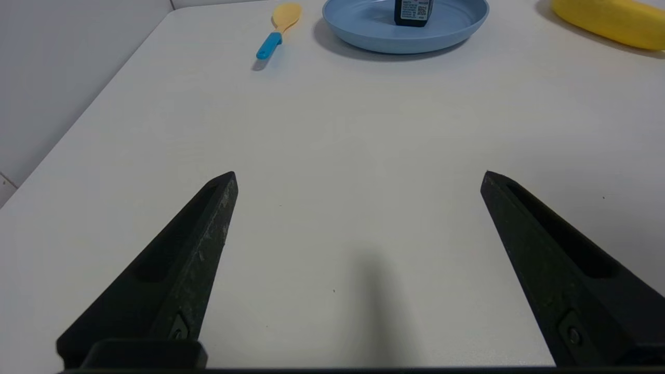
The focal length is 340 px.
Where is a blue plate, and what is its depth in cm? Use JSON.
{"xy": [359, 18], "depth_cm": 43.8}
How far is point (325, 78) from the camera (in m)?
0.348
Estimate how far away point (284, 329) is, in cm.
17.2
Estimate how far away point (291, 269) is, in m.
0.196
